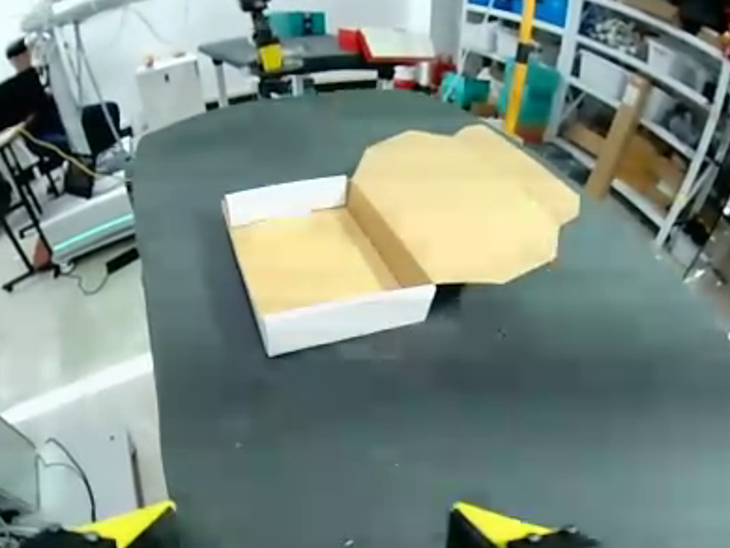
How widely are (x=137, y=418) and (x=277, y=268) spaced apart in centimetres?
94.7

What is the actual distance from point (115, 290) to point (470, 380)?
5.125ft

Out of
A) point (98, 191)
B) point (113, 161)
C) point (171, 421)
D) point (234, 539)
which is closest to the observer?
point (234, 539)

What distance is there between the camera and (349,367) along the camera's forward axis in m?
0.304

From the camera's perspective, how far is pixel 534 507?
0.739 feet

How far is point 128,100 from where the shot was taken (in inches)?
99.20

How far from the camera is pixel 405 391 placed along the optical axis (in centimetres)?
29.1

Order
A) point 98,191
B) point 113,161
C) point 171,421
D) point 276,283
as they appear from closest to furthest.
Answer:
point 171,421 → point 276,283 → point 98,191 → point 113,161

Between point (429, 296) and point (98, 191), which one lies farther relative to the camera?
point (98, 191)

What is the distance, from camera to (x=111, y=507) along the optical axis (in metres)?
0.691

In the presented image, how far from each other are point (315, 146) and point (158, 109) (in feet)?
8.204

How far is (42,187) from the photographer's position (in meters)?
2.081

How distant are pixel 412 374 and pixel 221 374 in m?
0.153

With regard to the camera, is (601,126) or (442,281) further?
(601,126)

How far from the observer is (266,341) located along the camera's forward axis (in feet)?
0.964

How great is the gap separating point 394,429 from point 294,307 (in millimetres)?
141

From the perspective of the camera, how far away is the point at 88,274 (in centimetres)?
147.4

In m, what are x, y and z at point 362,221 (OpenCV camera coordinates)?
(-0.002, -0.059, 0.437)

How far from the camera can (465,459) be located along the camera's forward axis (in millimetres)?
252

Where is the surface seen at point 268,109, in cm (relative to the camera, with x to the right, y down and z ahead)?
(-19.4, -37.0, 79.2)

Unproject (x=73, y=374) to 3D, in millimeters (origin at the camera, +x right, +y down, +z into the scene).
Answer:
(-1021, 311, 1072)

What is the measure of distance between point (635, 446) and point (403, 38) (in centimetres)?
158.5

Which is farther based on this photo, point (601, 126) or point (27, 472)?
point (601, 126)
